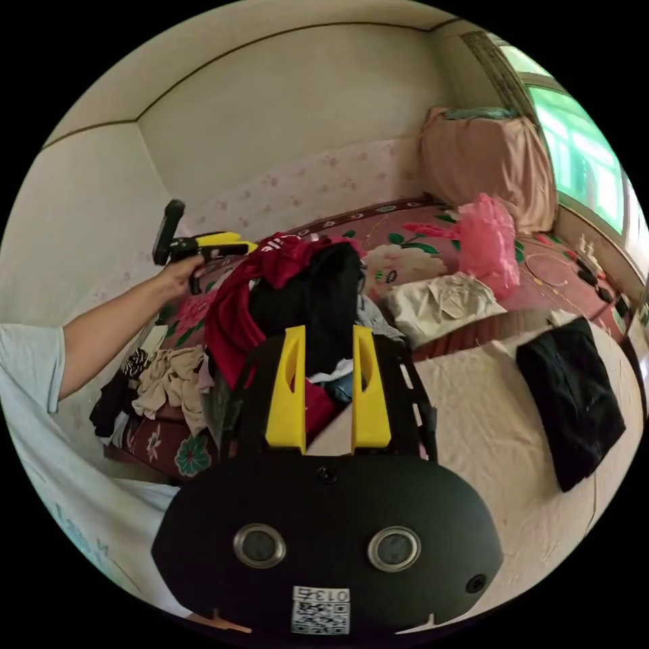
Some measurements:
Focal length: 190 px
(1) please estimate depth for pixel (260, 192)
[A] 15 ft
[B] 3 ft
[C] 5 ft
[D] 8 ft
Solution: [C]
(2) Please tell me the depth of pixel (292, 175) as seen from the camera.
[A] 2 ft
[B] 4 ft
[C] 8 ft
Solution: [B]
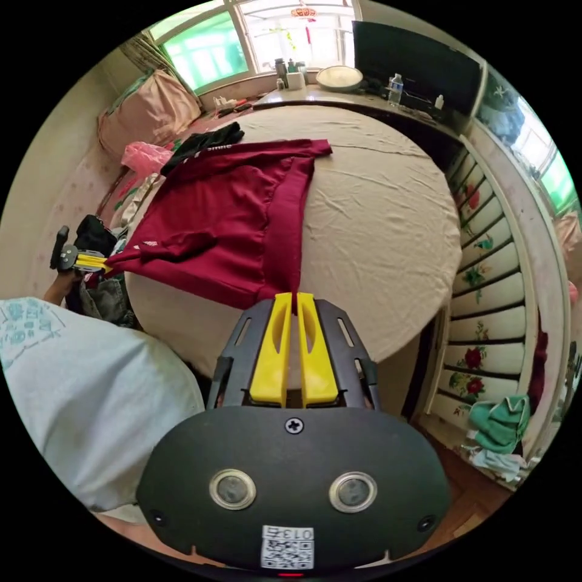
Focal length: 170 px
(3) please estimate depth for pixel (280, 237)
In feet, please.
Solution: 1 ft
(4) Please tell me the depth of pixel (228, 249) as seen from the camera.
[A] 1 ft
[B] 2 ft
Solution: [A]
